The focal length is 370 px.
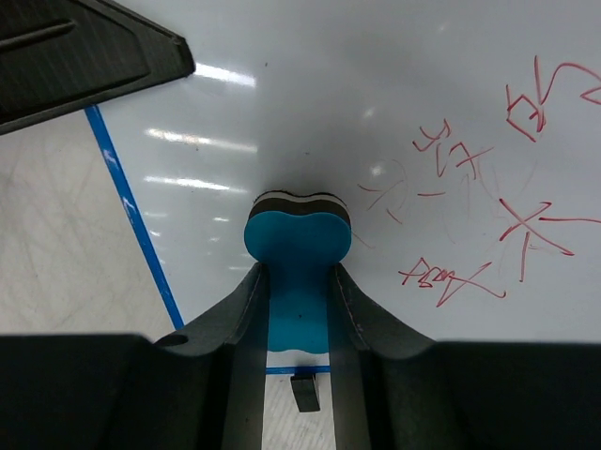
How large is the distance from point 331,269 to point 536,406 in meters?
0.103

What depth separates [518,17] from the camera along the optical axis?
12.0 cm

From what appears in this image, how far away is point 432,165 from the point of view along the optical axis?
0.494ft

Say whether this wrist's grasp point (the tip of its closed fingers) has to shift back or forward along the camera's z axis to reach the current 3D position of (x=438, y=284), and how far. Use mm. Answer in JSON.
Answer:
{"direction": "forward", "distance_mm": 38}

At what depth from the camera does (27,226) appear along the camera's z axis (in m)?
0.278

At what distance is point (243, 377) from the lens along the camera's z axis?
0.077 m

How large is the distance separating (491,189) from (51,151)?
12.03 inches

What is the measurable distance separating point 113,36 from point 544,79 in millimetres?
150

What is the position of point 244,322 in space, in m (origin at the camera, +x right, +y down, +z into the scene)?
(-0.014, 0.022, 0.087)

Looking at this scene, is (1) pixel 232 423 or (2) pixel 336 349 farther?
(2) pixel 336 349

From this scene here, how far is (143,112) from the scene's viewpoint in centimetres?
14.2

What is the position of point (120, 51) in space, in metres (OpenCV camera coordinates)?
(-0.061, -0.060, 0.122)

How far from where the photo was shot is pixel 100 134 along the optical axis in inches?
5.76

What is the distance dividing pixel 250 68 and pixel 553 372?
129 millimetres

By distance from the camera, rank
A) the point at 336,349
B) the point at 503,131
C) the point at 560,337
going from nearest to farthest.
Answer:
the point at 336,349 < the point at 503,131 < the point at 560,337

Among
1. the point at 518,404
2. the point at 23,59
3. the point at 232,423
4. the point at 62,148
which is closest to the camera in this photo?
the point at 518,404

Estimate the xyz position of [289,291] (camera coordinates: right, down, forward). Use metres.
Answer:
(-0.005, 0.025, 0.149)

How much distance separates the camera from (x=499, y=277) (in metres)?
0.183

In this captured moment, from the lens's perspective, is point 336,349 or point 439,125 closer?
point 336,349

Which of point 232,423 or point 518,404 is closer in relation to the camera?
point 518,404

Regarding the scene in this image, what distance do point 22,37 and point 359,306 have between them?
0.132 meters

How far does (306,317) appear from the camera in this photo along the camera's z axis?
156 mm

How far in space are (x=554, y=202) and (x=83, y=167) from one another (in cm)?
30.3

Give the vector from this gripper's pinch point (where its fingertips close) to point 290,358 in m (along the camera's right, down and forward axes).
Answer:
(-0.005, 0.059, 0.069)

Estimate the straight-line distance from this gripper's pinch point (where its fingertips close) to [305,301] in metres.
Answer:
0.012

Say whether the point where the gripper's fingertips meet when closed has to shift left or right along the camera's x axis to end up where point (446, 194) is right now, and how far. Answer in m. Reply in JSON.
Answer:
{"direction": "right", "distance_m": 0.064}

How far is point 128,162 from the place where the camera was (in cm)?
15.4
